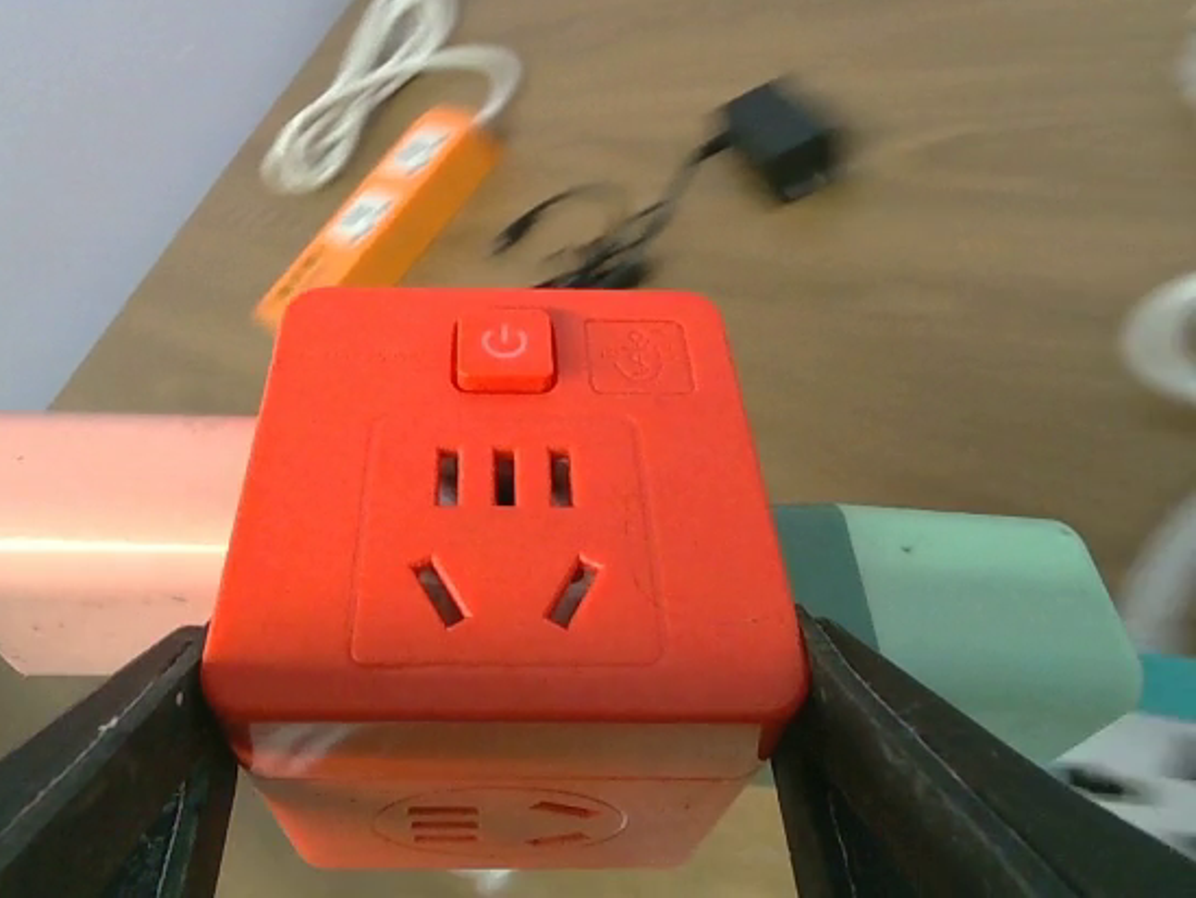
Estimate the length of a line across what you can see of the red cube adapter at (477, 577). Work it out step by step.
Real size ≈ 5.6 cm
Endpoints: (223, 577), (785, 577)
Size in the image = 785 - 223 = 562 px
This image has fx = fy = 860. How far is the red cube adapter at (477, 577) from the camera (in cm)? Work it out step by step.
Depth = focal length × real size / size in the image = 860 × 5.6 / 562 = 8.6 cm
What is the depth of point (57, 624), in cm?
11.3
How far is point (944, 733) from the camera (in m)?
0.067
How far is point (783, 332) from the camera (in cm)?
32.8
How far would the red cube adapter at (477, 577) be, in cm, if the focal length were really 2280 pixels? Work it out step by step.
Depth = focal length × real size / size in the image = 2280 × 5.6 / 562 = 22.7 cm
